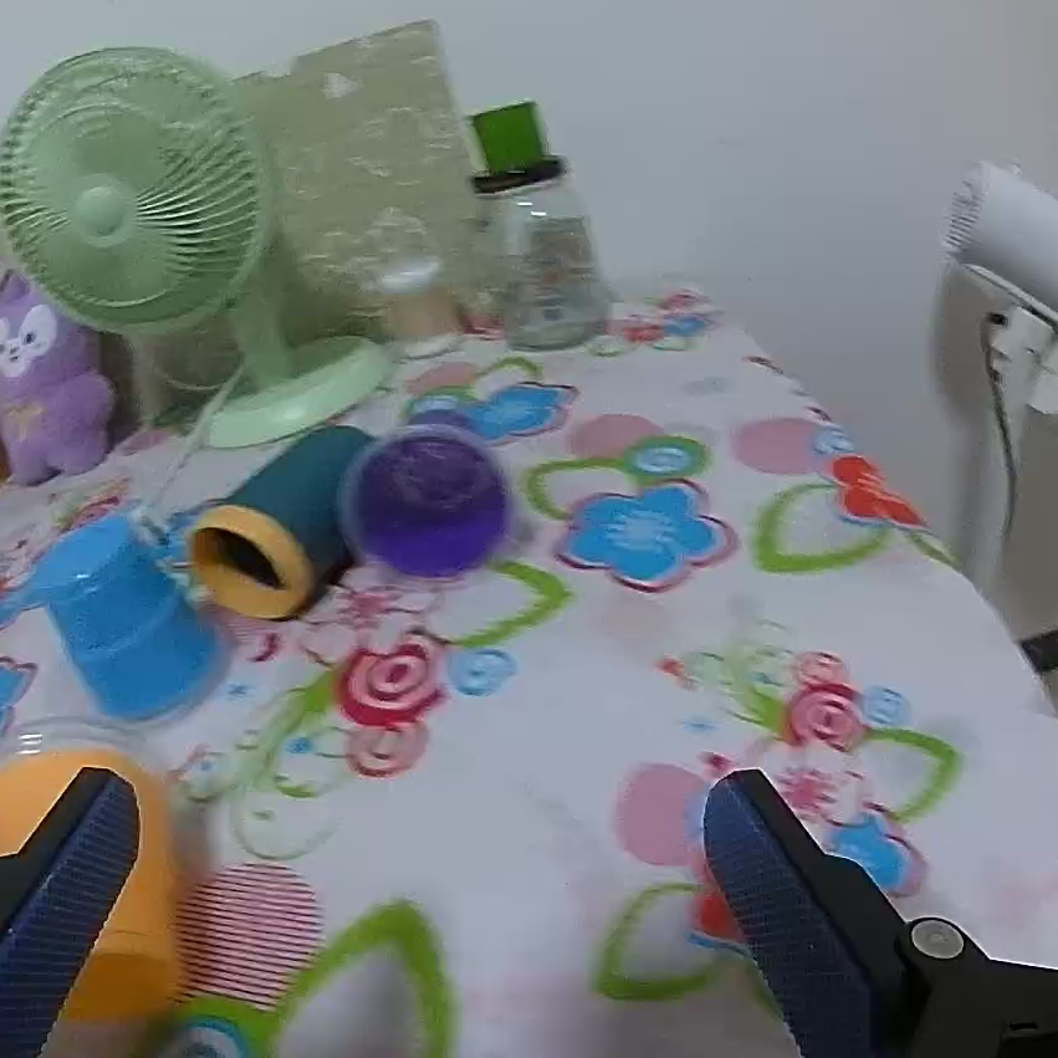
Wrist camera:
Do you know how wide the purple cup at (428, 506) is (cm)? Leave out the unit. 7.6
Estimate how far the blue cup at (146, 652) lies from the green fan at (131, 174) in the physical scene. Give it in cm. Leave out the unit. 32.1
If I'm looking through this camera, how far away is the blue cup at (146, 652) (cm)? Leave out the unit. 31.0
